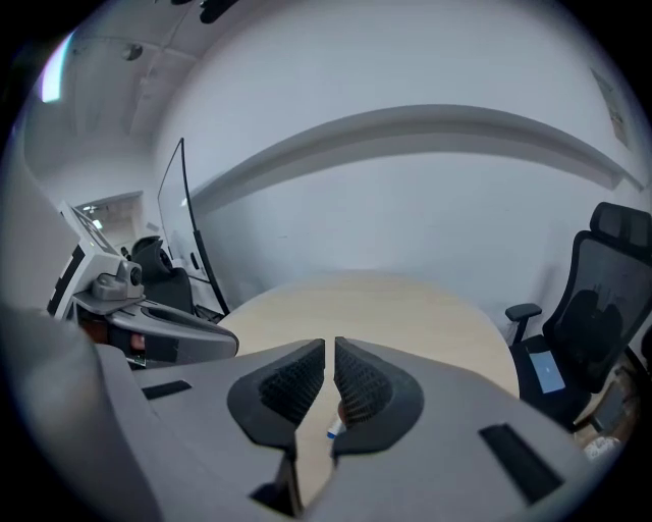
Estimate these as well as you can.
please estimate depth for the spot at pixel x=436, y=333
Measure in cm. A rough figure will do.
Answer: Approx. 36 cm.
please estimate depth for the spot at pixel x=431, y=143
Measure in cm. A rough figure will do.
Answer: Approx. 54 cm.
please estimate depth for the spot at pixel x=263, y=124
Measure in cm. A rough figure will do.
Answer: Approx. 64 cm.
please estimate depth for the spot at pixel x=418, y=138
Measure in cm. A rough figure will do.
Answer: Approx. 55 cm.
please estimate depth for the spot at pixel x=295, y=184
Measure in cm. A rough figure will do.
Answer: Approx. 84 cm.
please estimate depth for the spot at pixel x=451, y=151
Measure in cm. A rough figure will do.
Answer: Approx. 51 cm.
